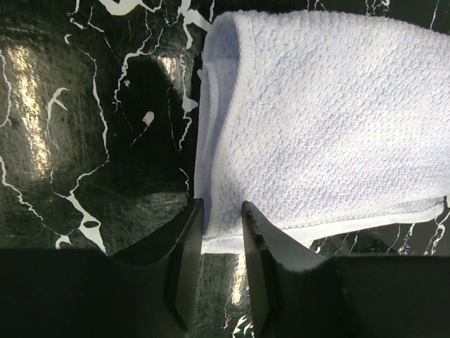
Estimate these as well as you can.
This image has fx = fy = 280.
What's the spacing between the jaw tips and the white towel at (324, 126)?
a) 37 millimeters
b) 71 millimeters
c) 135 millimeters
b

